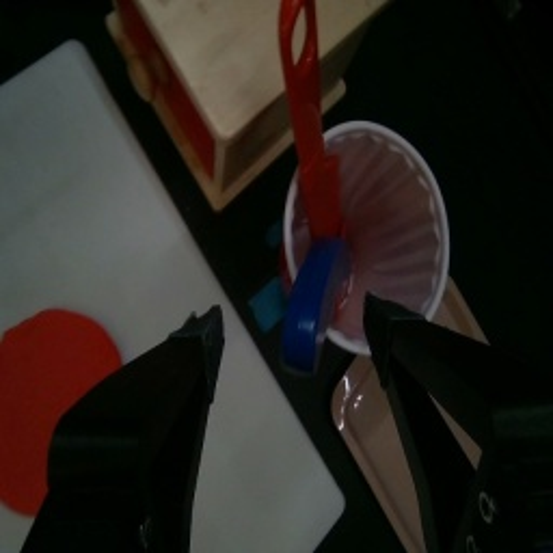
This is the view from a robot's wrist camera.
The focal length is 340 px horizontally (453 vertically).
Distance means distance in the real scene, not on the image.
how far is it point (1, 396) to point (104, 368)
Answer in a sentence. Measured point to point, point (1, 396) and point (104, 368) are 63 mm apart.
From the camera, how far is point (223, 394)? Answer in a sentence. Along the camera's viewing axis, point (223, 394) is 257 mm out.
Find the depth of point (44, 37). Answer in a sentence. Looking through the camera, point (44, 37) is about 262 mm away.
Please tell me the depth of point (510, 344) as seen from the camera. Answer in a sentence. The range from the camera to point (510, 344) is 314 mm.
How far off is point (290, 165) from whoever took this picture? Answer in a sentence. The camera's distance to point (290, 165) comes out to 298 mm.
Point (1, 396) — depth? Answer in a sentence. The picture puts point (1, 396) at a depth of 223 mm.
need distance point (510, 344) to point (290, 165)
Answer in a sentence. In the real scene, point (510, 344) and point (290, 165) are separated by 240 mm, point to point.
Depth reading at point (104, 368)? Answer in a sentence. The distance from the camera to point (104, 368) is 242 mm.
